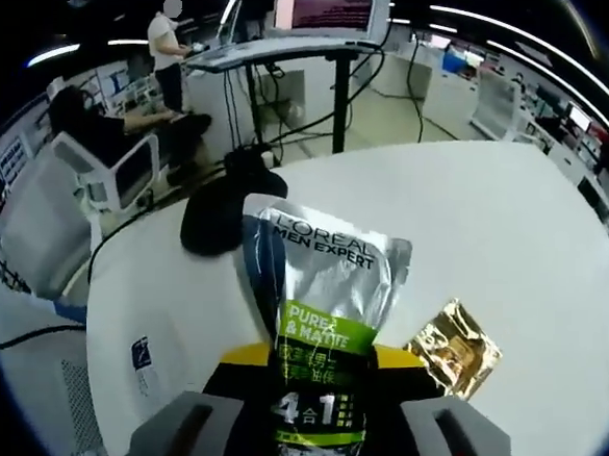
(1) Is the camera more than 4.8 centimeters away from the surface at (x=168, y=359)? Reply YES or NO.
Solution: YES
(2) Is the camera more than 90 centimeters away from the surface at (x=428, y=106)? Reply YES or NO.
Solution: YES
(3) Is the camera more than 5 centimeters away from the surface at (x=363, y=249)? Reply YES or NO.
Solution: YES
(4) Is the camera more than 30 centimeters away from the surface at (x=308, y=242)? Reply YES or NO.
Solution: NO
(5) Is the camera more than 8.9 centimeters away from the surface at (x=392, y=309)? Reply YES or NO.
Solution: YES
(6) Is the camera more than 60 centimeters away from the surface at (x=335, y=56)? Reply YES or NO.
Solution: NO
